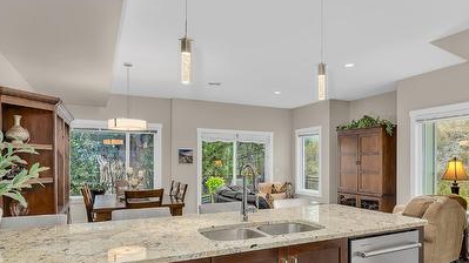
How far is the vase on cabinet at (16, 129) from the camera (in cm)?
310.6
